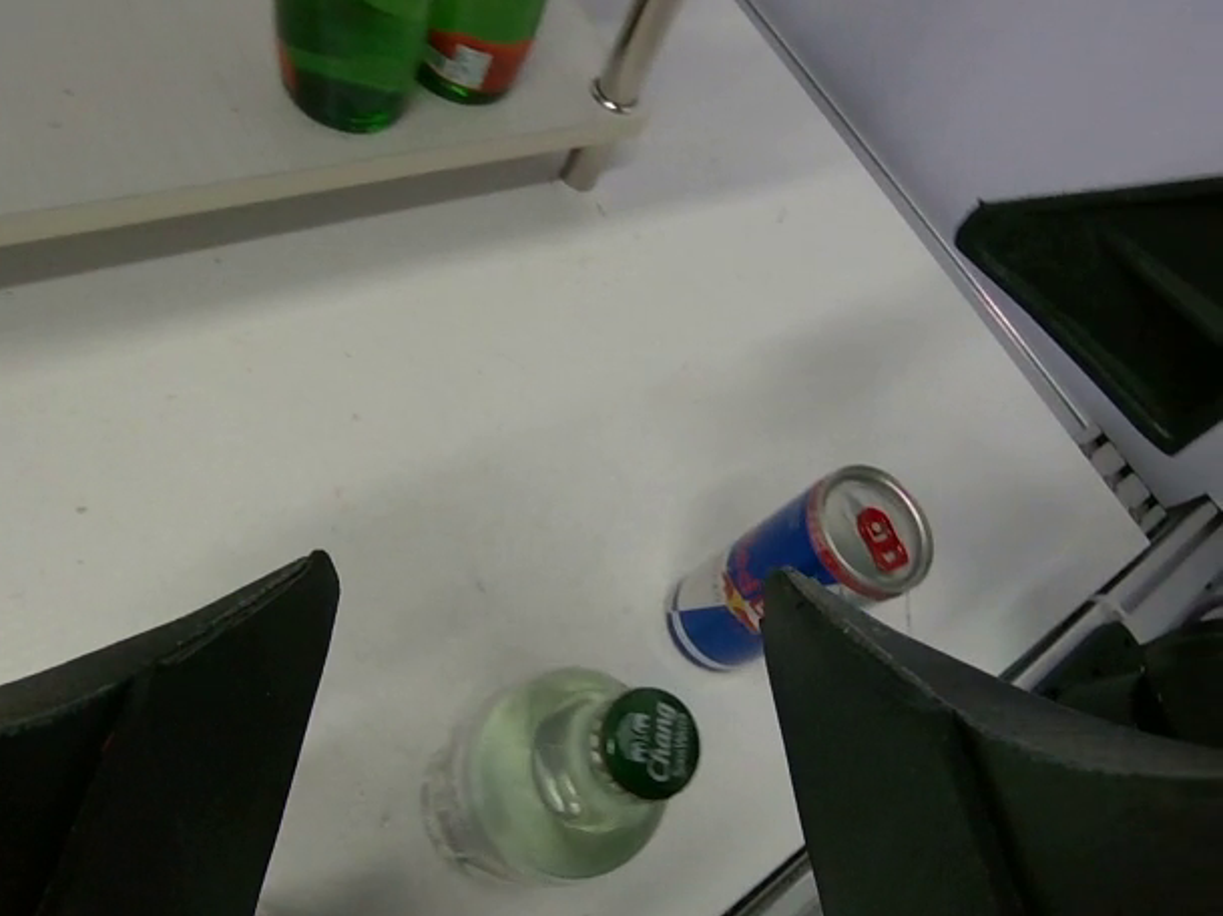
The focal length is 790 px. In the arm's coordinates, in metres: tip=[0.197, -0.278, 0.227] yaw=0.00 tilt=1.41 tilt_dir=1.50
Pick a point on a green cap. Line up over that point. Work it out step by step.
Green cap: pixel (649, 742)
Where the gripper would land: (375, 764)
Error right in the image ≈ 0.042 m
Error up in the image ≈ -0.018 m (measured in the arm's xy plane; from this camera angle, the point appears above the landing spot)
Image right, in the arm's axes = (cos(yaw), sin(yaw)) = (cos(0.00), sin(0.00)) = (1.000, 0.000)
Image up, in the arm's axes = (-sin(yaw), cos(yaw)) = (0.000, 1.000)
Move = error right · image right + error up · image up = 0.042 · (1.000, 0.000) + (-0.018) · (0.000, 1.000) = (0.042, -0.018) m
Target = tip + move = (0.197, -0.278) + (0.042, -0.018) = (0.239, -0.296) m
Distance to move = √(0.042² + (-0.018)²) = 0.046 m
Lined up before the move (within 0.02 m)? 0.046 ≥ 0.02, so no
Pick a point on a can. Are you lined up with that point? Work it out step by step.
Can: pixel (854, 533)
Where the gripper would land: (375, 764)
Error right in the image ≈ 0.145 m
Error up in the image ≈ 0.071 m
Image right, in the arm's axes = (cos(yaw), sin(yaw)) = (cos(0.00), sin(0.00)) = (1.000, 0.000)
Image up, in the arm's axes = (-sin(yaw), cos(yaw)) = (0.000, 1.000)
Move = error right · image right + error up · image up = 0.145 · (1.000, 0.000) + 0.071 · (0.000, 1.000) = (0.145, 0.071) m
Target = tip + move = (0.197, -0.278) + (0.145, 0.071) = (0.342, -0.207) m
Distance to move = √(0.145² + 0.071²) = 0.161 m
Lined up (within 0.02 m)? 0.161 ≥ 0.02, so no
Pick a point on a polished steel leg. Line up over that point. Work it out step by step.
Polished steel leg: pixel (617, 89)
Where the gripper would land: (375, 764)
Error right in the image ≈ 0.074 m
Error up in the image ≈ 0.358 m
Image right, in the arm's axes = (cos(yaw), sin(yaw)) = (cos(0.00), sin(0.00)) = (1.000, 0.000)
Image up, in the arm's axes = (-sin(yaw), cos(yaw)) = (0.000, 1.000)
Move = error right · image right + error up · image up = 0.074 · (1.000, 0.000) + 0.358 · (0.000, 1.000) = (0.074, 0.358) m
Target = tip + move = (0.197, -0.278) + (0.074, 0.358) = (0.271, 0.080) m
Distance to move = √(0.074² + 0.358²) = 0.366 m
Lined up before the move (within 0.02 m)? 0.366 ≥ 0.02, so no
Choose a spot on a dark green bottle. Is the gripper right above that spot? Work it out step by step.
Dark green bottle: pixel (480, 39)
Where the gripper would land: (375, 764)
Error right in the image ≈ -0.010 m (measured in the arm's xy plane; from this camera angle, the point appears right of the landing spot)
Error up in the image ≈ 0.315 m
Image right, in the arm's axes = (cos(yaw), sin(yaw)) = (cos(0.00), sin(0.00)) = (1.000, 0.000)
Image up, in the arm's axes = (-sin(yaw), cos(yaw)) = (0.000, 1.000)
Move = error right · image right + error up · image up = -0.010 · (1.000, 0.000) + 0.315 · (0.000, 1.000) = (-0.010, 0.315) m
Target = tip + move = (0.197, -0.278) + (-0.010, 0.315) = (0.187, 0.037) m
Distance to move = √((-0.010)² + 0.315²) = 0.315 m
Lined up (within 0.02 m)? 0.315 ≥ 0.02, so no
